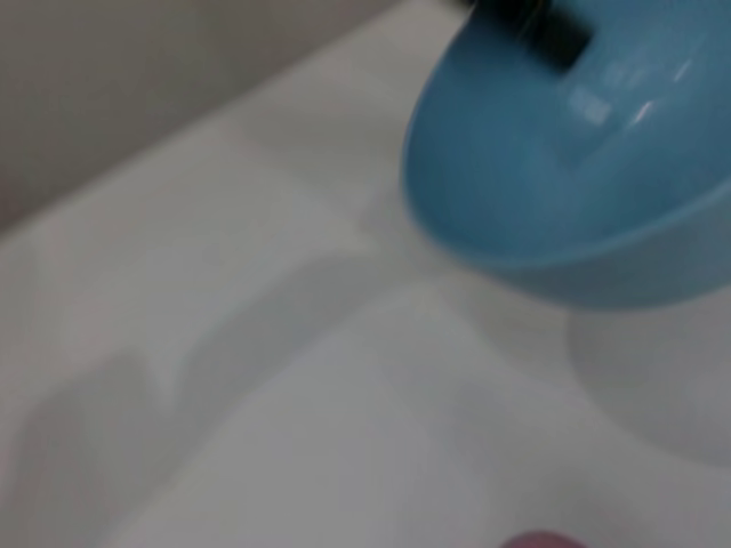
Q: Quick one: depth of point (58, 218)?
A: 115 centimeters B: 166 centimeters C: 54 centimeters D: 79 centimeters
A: C
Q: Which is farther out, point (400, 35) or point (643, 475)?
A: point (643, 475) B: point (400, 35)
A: B
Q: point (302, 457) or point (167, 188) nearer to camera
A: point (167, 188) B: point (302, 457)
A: B
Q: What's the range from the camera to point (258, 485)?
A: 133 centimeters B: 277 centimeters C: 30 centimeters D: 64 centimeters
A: C
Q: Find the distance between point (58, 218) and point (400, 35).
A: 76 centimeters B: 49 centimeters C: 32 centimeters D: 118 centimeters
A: C
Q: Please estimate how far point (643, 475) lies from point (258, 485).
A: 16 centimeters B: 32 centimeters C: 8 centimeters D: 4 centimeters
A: A
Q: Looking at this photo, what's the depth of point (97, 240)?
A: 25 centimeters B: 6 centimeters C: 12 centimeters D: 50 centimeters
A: D
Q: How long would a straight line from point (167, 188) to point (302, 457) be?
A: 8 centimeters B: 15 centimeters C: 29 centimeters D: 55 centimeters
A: C
